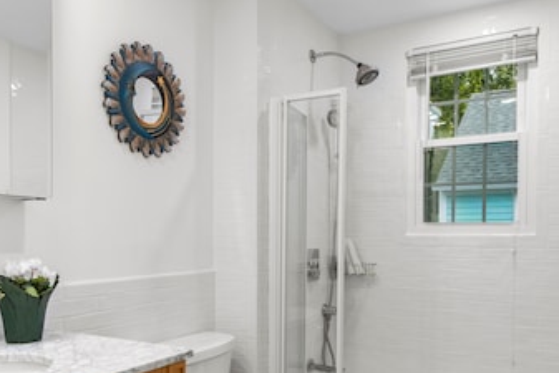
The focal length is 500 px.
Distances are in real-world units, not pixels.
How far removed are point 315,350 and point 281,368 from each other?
0.18 metres

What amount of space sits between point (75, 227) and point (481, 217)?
2.01m

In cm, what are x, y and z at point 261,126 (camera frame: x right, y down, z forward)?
(-8, -26, 235)

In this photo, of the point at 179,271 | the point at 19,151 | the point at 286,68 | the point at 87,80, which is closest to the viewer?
the point at 19,151

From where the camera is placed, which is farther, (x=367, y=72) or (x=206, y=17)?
(x=367, y=72)

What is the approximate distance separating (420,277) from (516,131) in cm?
91

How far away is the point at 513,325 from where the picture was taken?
2460mm

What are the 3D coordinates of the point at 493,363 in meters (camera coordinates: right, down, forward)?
(1.13, 0.93, 2.49)

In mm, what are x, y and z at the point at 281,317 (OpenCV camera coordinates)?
(11, 615, 2270)

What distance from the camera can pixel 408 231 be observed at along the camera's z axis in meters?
2.79

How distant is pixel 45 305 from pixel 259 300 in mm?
1011

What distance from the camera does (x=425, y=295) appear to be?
2.69 meters

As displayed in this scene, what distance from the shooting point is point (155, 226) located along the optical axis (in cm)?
205

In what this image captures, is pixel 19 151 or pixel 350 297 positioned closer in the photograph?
pixel 19 151

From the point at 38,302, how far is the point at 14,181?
37 cm

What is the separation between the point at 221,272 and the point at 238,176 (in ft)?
1.49

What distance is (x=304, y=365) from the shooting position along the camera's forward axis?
228cm

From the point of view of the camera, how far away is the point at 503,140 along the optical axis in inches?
104

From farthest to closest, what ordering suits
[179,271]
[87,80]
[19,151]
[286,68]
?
[286,68] → [179,271] → [87,80] → [19,151]

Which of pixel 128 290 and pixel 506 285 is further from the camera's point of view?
pixel 506 285

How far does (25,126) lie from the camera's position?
1546 millimetres

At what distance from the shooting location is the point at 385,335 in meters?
2.78

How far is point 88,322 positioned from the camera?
1.72 m
